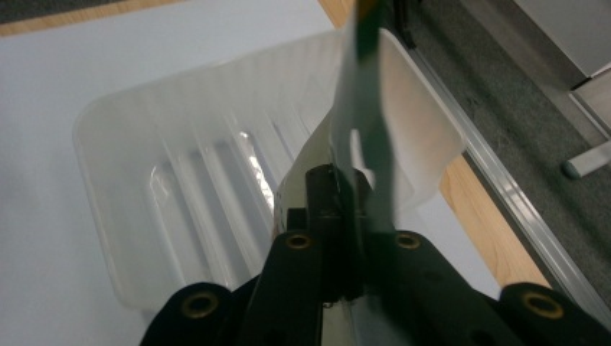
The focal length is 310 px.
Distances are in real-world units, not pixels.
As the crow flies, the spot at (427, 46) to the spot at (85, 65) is 50.1 inches.
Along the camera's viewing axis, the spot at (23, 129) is 10.7 inches out.
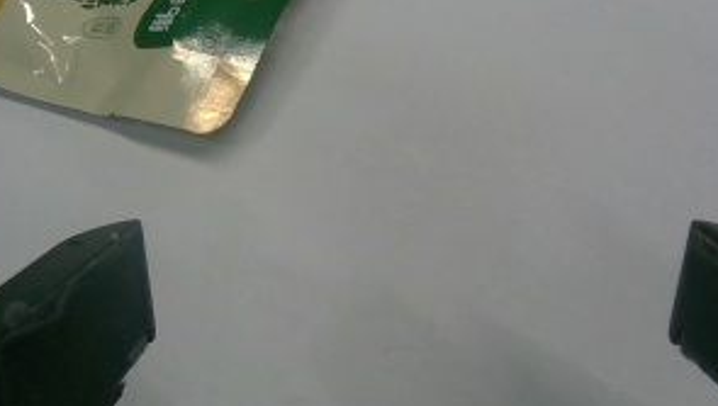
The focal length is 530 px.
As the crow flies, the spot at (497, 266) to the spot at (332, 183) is 2.1 inches.
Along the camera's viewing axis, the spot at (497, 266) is 5.7 inches out.
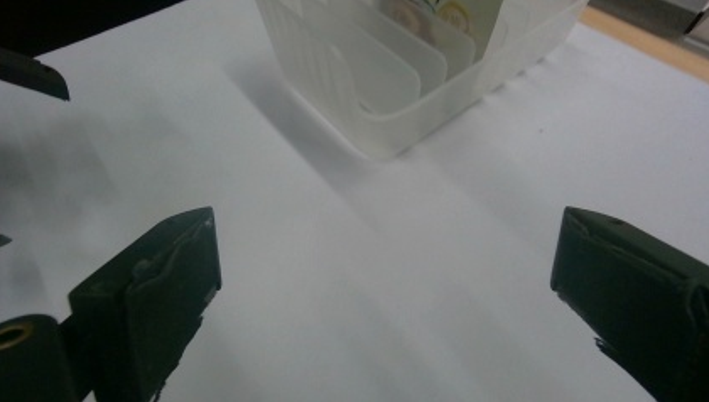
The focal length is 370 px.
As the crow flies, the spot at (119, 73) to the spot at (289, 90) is 6.4 inches.
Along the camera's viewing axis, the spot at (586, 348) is 7.3 inches out.
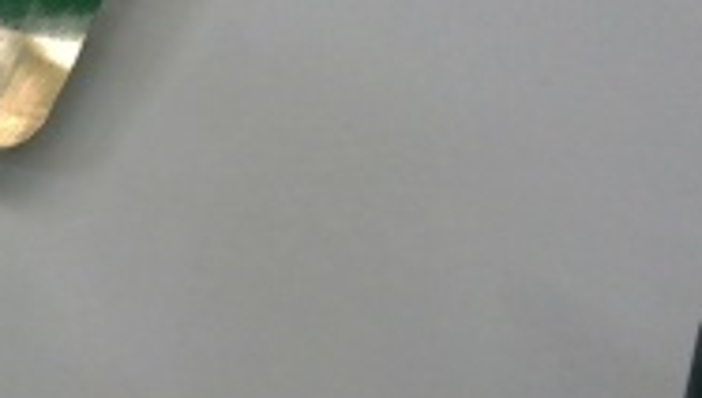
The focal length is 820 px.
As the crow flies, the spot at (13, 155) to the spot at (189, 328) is 2.2 inches.
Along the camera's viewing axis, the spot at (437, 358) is 6.0 inches out.
